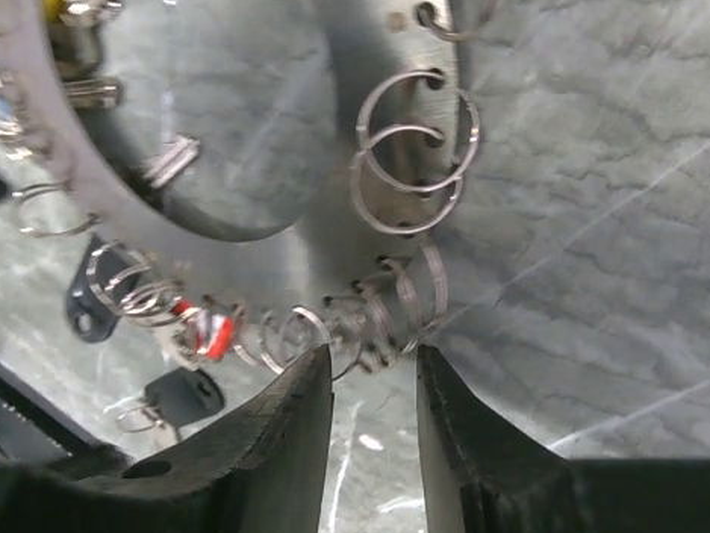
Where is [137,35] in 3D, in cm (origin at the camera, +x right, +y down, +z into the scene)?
(-5.5, -5.8, 15.4)

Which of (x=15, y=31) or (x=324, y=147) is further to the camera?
(x=15, y=31)

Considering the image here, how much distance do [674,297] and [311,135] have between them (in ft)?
0.28

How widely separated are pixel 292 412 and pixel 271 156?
0.07 metres

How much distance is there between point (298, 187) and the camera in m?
0.15

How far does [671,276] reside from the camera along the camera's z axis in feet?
0.35

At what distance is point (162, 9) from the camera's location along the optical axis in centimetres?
14.5

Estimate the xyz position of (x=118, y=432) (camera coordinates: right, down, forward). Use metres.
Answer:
(-0.113, 0.079, 0.288)

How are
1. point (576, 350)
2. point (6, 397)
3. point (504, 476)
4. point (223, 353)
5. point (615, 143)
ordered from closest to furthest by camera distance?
1. point (504, 476)
2. point (615, 143)
3. point (576, 350)
4. point (223, 353)
5. point (6, 397)

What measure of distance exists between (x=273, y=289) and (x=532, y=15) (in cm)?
9.8

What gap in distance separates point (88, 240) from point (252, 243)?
8.6cm

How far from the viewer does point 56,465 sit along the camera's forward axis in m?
0.36

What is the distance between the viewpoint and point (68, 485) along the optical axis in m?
0.04

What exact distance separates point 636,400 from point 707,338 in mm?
22

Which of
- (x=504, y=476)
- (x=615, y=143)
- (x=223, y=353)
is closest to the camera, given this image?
(x=504, y=476)

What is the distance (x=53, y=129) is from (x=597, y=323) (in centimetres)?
15.7

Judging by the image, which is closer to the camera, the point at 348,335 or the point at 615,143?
the point at 615,143

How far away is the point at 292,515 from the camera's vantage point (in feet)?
0.31

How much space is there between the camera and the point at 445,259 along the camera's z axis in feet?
0.44

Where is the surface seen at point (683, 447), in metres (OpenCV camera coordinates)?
(0.072, 0.040, 0.124)

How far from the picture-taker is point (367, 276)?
147 mm

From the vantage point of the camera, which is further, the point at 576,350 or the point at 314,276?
the point at 314,276

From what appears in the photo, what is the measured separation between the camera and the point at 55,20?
0.527 feet
